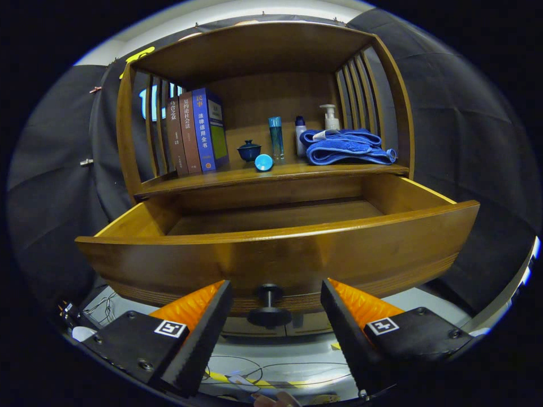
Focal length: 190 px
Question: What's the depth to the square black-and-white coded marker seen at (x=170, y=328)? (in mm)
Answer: approx. 58 mm

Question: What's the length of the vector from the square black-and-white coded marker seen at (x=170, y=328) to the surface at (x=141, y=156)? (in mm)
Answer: approx. 1196 mm

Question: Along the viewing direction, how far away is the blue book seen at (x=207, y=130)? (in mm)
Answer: approx. 426 mm

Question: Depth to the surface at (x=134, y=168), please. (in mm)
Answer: approx. 294 mm

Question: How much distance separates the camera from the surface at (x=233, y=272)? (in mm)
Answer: approx. 145 mm

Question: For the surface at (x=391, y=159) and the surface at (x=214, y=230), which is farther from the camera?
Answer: the surface at (x=214, y=230)

